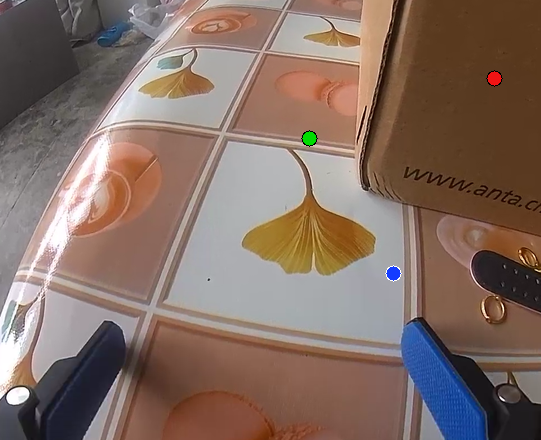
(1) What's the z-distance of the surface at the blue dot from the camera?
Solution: 5.1 inches
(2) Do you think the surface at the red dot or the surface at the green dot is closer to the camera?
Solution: the surface at the red dot
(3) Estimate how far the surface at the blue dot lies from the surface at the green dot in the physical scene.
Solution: 3.3 inches
